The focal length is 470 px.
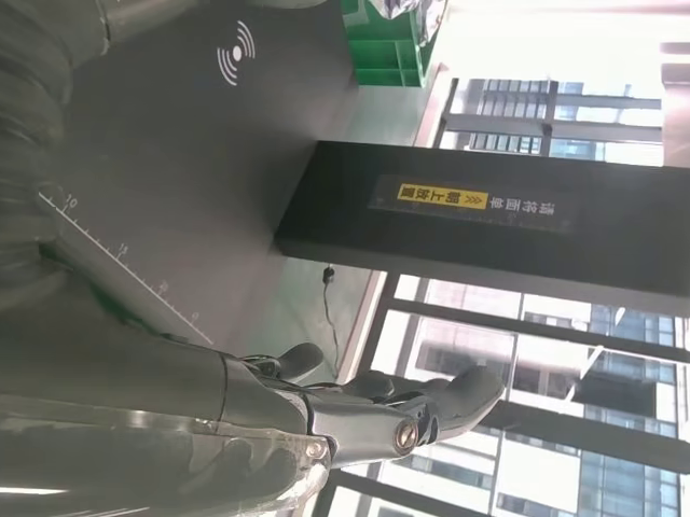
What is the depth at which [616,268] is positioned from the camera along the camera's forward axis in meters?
0.384

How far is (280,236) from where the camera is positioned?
487 mm

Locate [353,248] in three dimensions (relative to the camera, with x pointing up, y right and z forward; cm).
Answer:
(1.0, 0.9, 45.9)

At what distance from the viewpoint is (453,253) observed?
43.1cm

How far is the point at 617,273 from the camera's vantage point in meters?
0.381

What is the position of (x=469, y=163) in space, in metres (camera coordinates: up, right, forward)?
(0.098, 0.129, 0.473)

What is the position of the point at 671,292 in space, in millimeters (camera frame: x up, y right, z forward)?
(-28, 267, 362)

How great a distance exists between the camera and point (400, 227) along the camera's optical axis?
0.457 metres

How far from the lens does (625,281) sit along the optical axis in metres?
0.376

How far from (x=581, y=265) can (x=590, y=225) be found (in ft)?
0.136

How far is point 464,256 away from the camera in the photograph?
1.403 ft

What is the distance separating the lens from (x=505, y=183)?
0.452 meters

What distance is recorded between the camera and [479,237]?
0.433 metres
